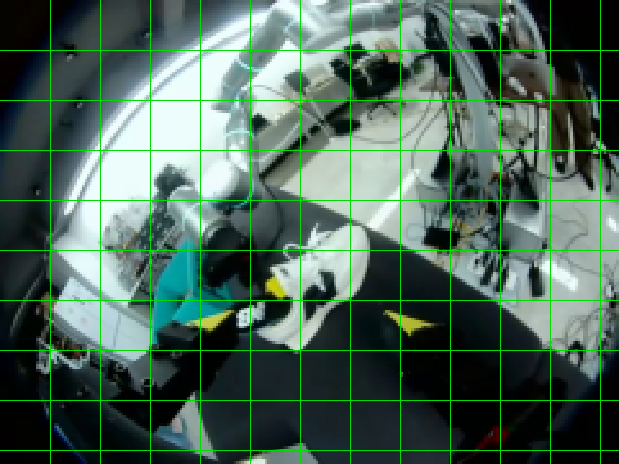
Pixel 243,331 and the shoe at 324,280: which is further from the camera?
the shoe at 324,280
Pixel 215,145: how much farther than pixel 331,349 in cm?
225.6 cm
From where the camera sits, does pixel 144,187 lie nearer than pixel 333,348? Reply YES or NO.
NO
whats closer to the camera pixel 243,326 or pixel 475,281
pixel 243,326
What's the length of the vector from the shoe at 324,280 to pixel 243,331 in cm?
16.4 cm
